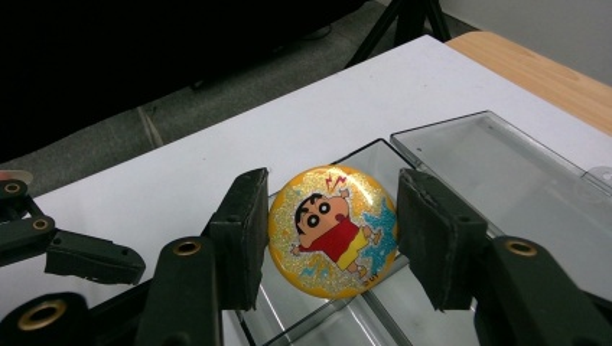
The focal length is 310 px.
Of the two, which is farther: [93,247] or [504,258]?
[93,247]

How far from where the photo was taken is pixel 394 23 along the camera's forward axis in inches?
60.57

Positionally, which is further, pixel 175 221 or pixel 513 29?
pixel 513 29

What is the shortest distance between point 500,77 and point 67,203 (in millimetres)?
389

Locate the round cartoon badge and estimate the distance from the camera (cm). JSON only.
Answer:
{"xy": [332, 232], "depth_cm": 8.6}

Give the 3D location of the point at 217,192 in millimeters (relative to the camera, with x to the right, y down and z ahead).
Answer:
(-67, 15, 237)

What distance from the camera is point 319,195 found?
89 millimetres

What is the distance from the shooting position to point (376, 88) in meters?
0.30

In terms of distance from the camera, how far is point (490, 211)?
0.21 metres

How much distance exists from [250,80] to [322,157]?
123.1 centimetres

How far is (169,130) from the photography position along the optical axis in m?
1.22

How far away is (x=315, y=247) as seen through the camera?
8.5 centimetres

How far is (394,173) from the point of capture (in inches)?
8.00

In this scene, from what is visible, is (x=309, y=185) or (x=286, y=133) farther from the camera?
(x=286, y=133)

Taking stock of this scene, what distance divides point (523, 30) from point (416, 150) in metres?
1.25

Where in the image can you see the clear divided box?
[497,173]

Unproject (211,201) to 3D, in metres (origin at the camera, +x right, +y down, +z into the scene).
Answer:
(-0.070, 0.021, 0.233)

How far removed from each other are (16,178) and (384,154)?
0.19 meters

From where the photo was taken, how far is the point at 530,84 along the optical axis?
315mm
